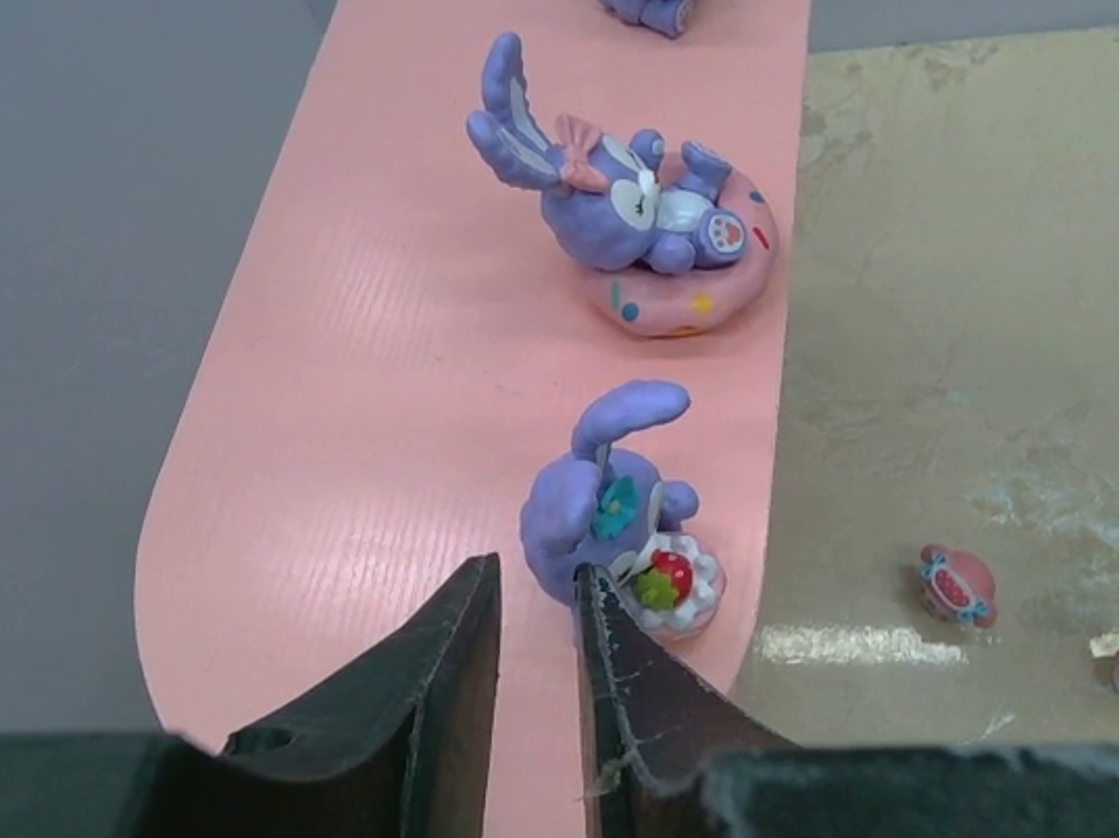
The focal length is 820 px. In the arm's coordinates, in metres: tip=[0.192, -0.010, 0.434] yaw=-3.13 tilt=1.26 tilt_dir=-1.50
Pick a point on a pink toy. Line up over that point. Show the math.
Pink toy: pixel (959, 584)
Going straight down, the gripper lands at: (546, 584)
Gap right in the image ≈ 0.181 m
Gap up in the image ≈ 0.081 m
Image right, in the arm's axes = (cos(yaw), sin(yaw)) = (cos(-3.13), sin(-3.13)) = (-1.000, -0.012)
Image up, in the arm's axes = (-sin(yaw), cos(yaw)) = (0.012, -1.000)
Move = gap right · image right + gap up · image up = 0.181 · (-1.000, -0.012) + 0.081 · (0.012, -1.000) = (-0.180, -0.083) m
Goal = tip + move = (0.192, -0.010) + (-0.180, -0.083) = (0.012, -0.093) m
Distance to move = √((-0.180)² + (-0.083)²) = 0.198 m
Lined up before moving (within 0.02 m)? 0.198 ≥ 0.02, so no
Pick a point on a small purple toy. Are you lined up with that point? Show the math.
Small purple toy: pixel (603, 507)
Going straight down, the gripper lands at: (546, 584)
Gap right in the image ≈ 0.011 m
Gap up in the image ≈ 0.015 m
Image right, in the arm's axes = (cos(yaw), sin(yaw)) = (cos(-3.13), sin(-3.13)) = (-1.000, -0.012)
Image up, in the arm's axes = (-sin(yaw), cos(yaw)) = (0.012, -1.000)
Move = gap right · image right + gap up · image up = 0.011 · (-1.000, -0.012) + 0.015 · (0.012, -1.000) = (-0.011, -0.015) m
Goal = tip + move = (0.192, -0.010) + (-0.011, -0.015) = (0.181, -0.025) m
Distance to move = √((-0.011)² + (-0.015)²) = 0.019 m
Lined up (within 0.02 m)? 0.019 < 0.02, so yes
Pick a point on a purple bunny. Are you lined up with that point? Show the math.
Purple bunny: pixel (607, 213)
Going straight down, the gripper lands at: (546, 584)
Gap right in the image ≈ 0.011 m
Gap up in the image ≈ 0.098 m
Image right, in the arm's axes = (cos(yaw), sin(yaw)) = (cos(-3.13), sin(-3.13)) = (-1.000, -0.012)
Image up, in the arm's axes = (-sin(yaw), cos(yaw)) = (0.012, -1.000)
Move = gap right · image right + gap up · image up = 0.011 · (-1.000, -0.012) + 0.098 · (0.012, -1.000) = (-0.010, -0.098) m
Goal = tip + move = (0.192, -0.010) + (-0.010, -0.098) = (0.182, -0.108) m
Distance to move = √((-0.010)² + (-0.098)²) = 0.099 m
Lined up (within 0.02 m)? 0.099 ≥ 0.02, so no
